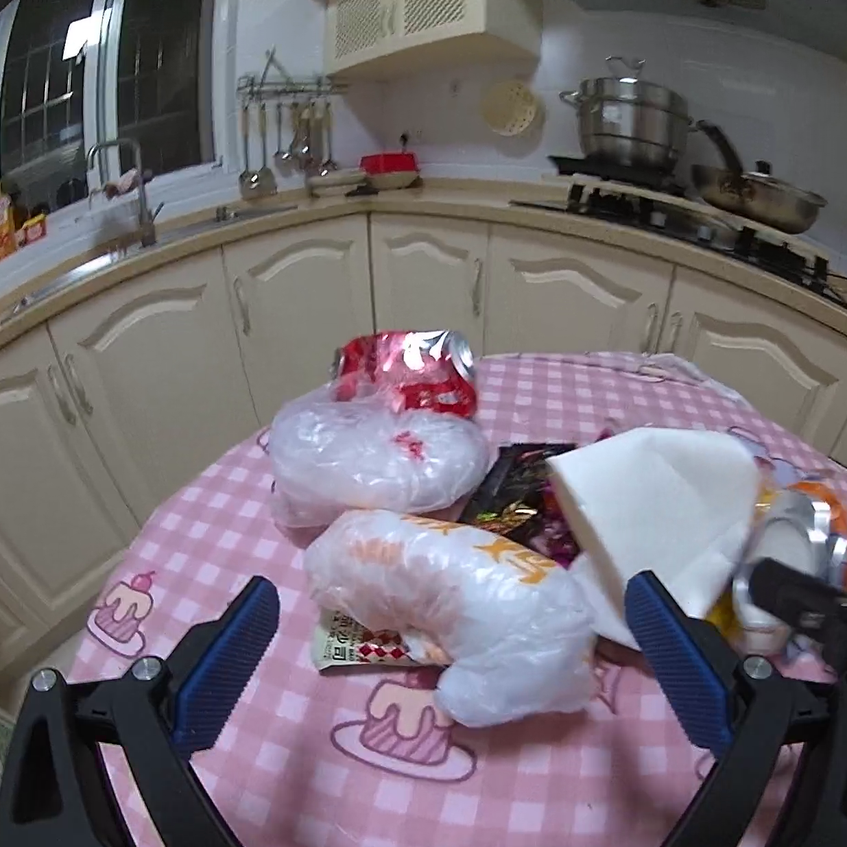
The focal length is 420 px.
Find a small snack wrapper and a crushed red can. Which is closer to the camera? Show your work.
Small snack wrapper: pixel (341, 642), depth: about 15.8 cm
Crushed red can: pixel (425, 370), depth: about 27.3 cm
Compare the depths: 15.8 < 27.3
Answer: small snack wrapper
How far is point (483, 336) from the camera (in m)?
0.98
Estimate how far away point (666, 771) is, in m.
0.12
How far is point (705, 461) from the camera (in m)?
0.17
